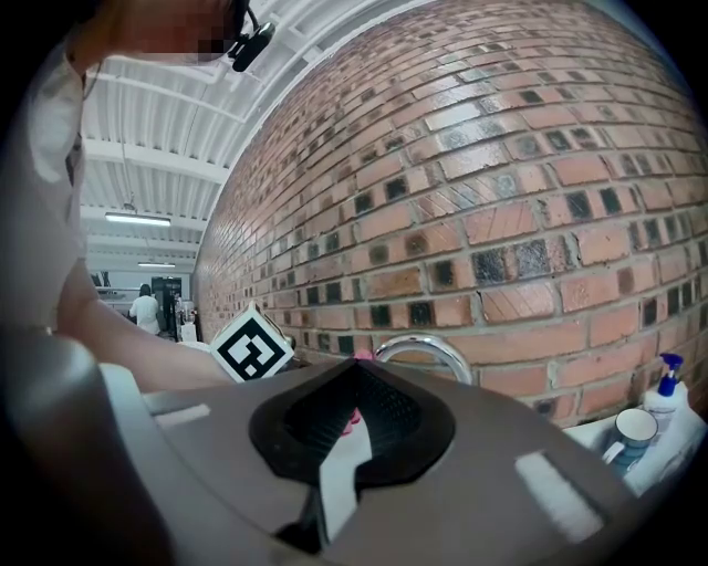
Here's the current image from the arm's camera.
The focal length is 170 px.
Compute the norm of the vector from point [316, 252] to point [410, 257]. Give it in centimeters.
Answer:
24.8 centimeters
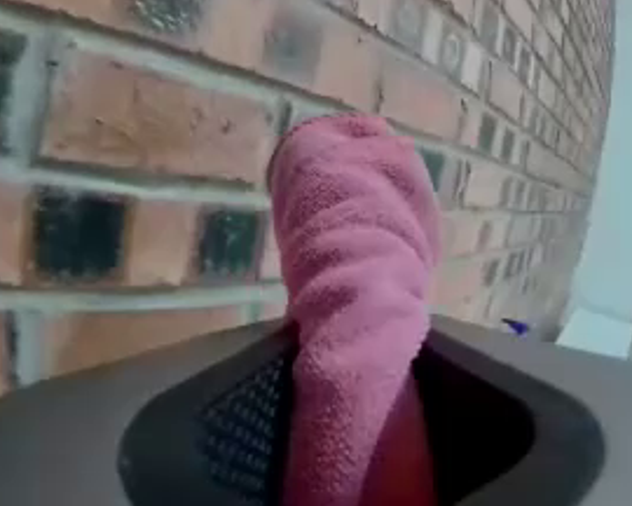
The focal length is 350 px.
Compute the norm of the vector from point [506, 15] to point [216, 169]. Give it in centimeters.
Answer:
39.5 centimeters
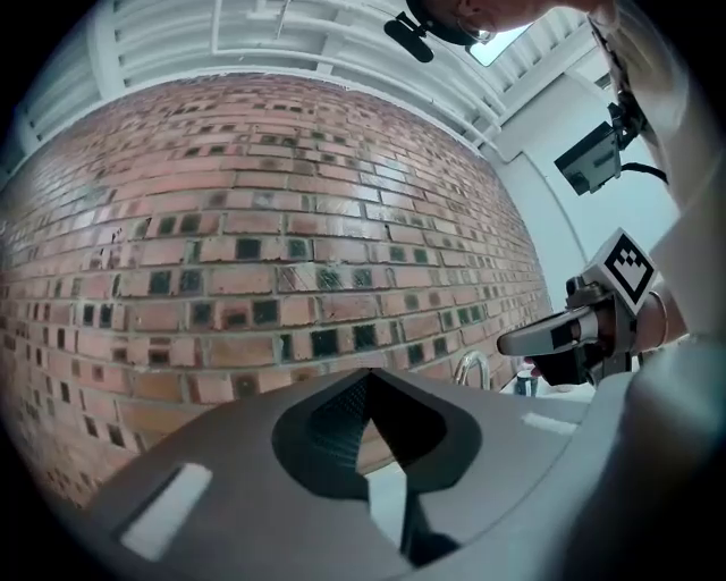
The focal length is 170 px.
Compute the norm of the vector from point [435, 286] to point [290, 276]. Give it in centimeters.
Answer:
35.3 centimeters
